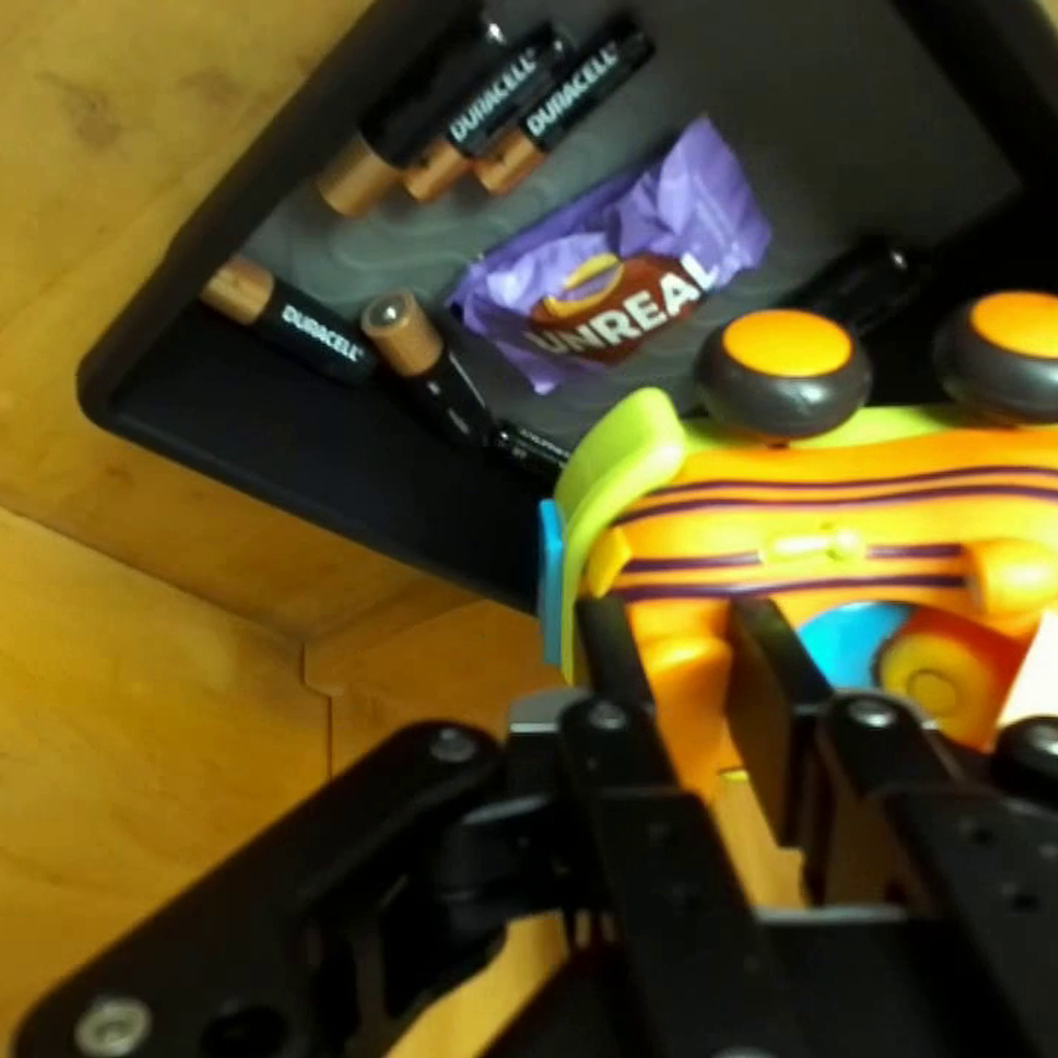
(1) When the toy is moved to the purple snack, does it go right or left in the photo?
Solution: left
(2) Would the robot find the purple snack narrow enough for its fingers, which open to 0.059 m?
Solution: yes
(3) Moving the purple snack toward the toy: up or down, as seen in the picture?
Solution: down
